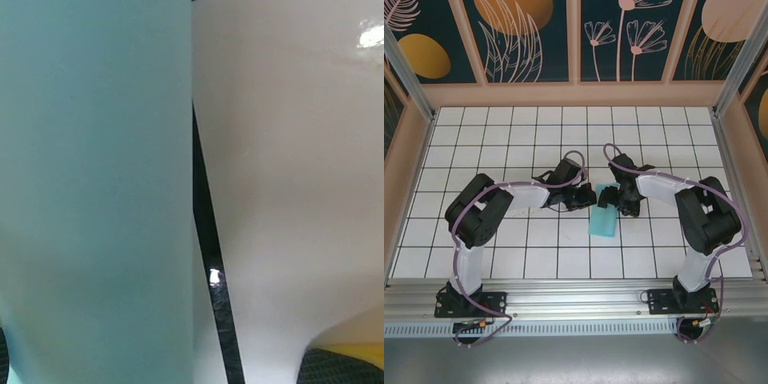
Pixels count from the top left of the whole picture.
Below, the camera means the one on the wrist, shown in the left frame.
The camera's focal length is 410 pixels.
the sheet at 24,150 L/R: left
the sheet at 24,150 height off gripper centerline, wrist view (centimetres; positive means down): -4.7
